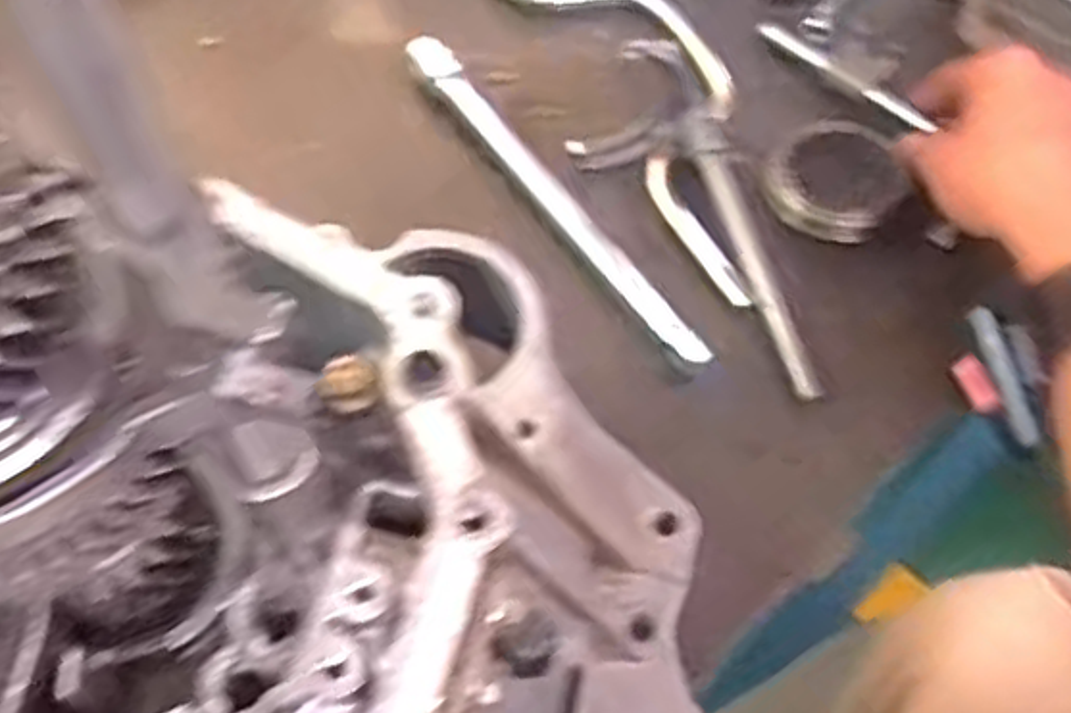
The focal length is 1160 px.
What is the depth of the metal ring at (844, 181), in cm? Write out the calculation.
Edges: (759, 181), (912, 182)
Real size ≈ 8.2 cm
Size in pixels = √((912 - 759)² + (182 - 181)²) = 153 px
Depth = focal length × real size / size in pixels = 1160 × 8.2 / 153 = 62.2 cm
